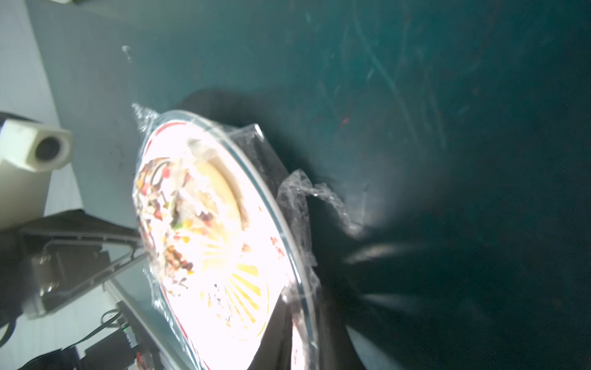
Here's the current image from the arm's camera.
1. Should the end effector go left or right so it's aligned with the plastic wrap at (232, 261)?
Hmm, left.
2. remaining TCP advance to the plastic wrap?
About 2.0 centimetres, forward only.
